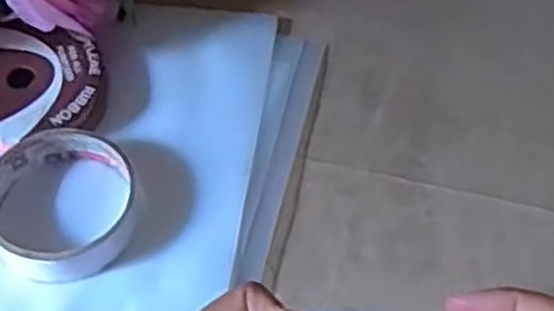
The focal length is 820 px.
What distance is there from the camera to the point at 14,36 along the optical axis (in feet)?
1.648

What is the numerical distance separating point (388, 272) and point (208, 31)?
202 mm

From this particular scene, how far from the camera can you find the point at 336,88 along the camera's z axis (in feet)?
1.680

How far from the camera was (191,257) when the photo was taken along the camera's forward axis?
1.448 feet

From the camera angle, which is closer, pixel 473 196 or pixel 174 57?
pixel 473 196

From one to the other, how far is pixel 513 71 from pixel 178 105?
21.4 centimetres

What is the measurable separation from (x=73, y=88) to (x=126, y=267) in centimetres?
11.6

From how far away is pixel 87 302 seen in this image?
0.426 metres

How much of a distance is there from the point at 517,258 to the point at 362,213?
0.290ft

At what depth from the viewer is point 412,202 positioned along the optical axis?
46.6 cm

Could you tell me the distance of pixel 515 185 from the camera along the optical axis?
473 mm

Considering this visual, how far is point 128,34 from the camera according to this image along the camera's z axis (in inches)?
20.73

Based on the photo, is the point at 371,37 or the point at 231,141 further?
the point at 371,37

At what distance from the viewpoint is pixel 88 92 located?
48.2cm

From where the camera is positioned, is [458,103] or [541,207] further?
[458,103]

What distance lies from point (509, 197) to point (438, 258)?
0.196ft

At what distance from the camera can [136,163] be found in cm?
47.2

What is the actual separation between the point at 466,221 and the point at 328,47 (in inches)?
5.90

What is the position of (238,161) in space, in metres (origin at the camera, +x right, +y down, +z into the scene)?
(-0.023, 0.003, 0.476)

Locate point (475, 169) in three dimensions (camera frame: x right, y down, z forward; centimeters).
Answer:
(11.7, 0.8, 48.0)

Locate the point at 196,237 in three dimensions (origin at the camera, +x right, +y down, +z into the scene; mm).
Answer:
(-44, 45, 448)
